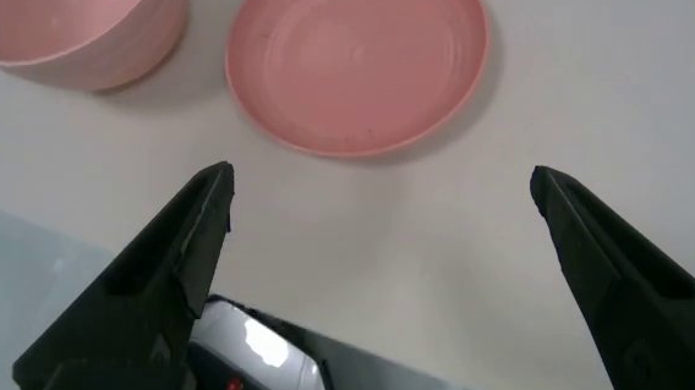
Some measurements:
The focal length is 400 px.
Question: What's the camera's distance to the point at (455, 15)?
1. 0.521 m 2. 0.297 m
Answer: 2

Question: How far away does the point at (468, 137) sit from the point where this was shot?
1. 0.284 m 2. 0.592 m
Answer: 1

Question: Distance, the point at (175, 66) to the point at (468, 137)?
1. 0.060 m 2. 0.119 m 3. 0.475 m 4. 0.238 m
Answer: 4

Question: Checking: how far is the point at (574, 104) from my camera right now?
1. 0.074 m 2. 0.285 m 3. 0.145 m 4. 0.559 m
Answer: 2

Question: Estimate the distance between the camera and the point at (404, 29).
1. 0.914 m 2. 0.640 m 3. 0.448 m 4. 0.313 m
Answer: 4

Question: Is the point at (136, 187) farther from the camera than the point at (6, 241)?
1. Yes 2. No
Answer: 2

